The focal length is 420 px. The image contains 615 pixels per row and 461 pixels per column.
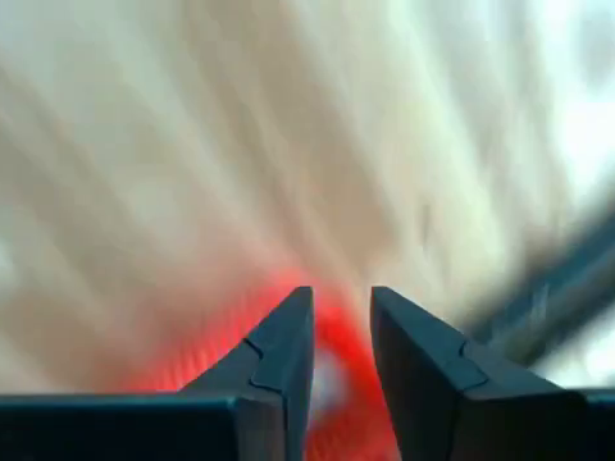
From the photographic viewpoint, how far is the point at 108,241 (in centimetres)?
19.7

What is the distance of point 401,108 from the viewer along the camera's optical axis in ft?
0.738

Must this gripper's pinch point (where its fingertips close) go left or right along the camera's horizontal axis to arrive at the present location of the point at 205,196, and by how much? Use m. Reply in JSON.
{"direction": "left", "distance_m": 0.061}

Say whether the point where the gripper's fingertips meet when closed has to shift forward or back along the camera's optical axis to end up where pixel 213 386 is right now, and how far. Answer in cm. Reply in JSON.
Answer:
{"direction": "back", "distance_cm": 5.0}

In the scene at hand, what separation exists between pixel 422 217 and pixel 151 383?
0.617 feet

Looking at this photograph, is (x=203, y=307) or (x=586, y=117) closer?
(x=203, y=307)

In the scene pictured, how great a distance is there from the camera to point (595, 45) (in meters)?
0.256

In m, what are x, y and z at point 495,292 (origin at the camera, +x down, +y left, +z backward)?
(0.047, -0.143, -0.315)

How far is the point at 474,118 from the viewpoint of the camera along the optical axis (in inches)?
9.62

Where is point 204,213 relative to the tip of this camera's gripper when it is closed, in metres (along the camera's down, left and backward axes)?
(-0.028, 0.062, -0.099)

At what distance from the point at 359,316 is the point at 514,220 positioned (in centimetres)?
12.9

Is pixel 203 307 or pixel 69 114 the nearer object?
pixel 69 114

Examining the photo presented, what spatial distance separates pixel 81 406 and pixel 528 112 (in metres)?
0.286

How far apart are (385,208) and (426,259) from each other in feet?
0.178

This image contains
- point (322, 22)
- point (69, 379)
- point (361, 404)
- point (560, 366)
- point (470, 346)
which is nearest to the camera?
point (470, 346)

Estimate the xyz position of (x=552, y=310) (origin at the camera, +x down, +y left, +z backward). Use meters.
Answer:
(0.069, -0.210, -0.353)

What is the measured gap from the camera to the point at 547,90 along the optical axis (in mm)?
256

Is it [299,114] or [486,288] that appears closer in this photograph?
[299,114]

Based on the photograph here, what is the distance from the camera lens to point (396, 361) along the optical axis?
0.273 ft

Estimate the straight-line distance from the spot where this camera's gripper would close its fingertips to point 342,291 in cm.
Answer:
15.3

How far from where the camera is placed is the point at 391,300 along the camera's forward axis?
95 millimetres

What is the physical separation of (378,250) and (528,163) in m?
0.119

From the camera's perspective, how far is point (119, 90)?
174 mm

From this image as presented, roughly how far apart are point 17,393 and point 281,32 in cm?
22.1

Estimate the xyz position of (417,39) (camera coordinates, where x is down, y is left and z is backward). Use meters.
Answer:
(-0.098, -0.056, -0.212)

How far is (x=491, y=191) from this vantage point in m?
0.273

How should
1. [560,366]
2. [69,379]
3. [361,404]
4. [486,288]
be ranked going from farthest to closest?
[560,366], [486,288], [361,404], [69,379]
